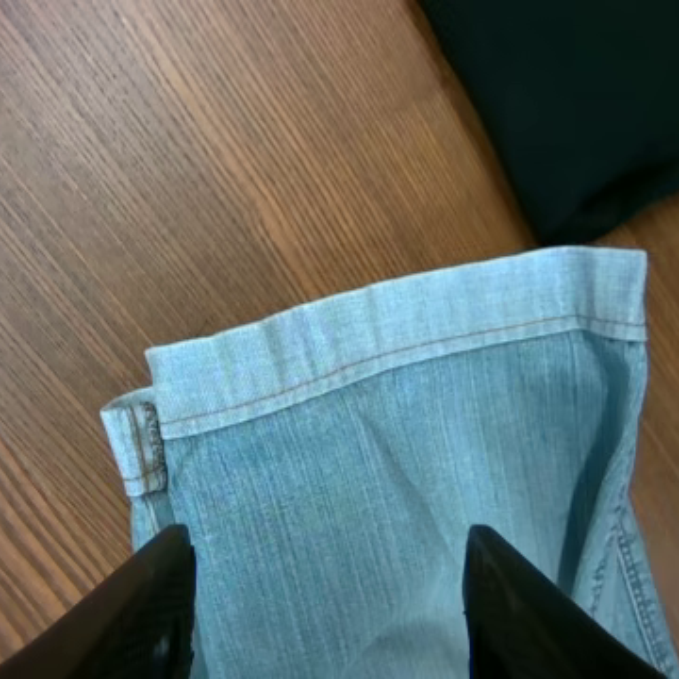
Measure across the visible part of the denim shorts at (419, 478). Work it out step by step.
Actual size ~ 21.2 cm
Endpoints: (132, 503), (632, 461)
Size in the image = sqrt((632 - 132)**2 + (503 - 461)**2) = 502 px
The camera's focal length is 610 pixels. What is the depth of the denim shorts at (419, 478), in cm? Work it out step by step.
Depth = focal length * actual size / size in the image = 610 * 21.2 / 502 = 25.8 cm
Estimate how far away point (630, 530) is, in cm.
27.9
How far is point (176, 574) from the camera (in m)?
0.09
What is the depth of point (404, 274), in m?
0.26
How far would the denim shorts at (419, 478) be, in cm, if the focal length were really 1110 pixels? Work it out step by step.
Depth = focal length * actual size / size in the image = 1110 * 21.2 / 502 = 46.9 cm
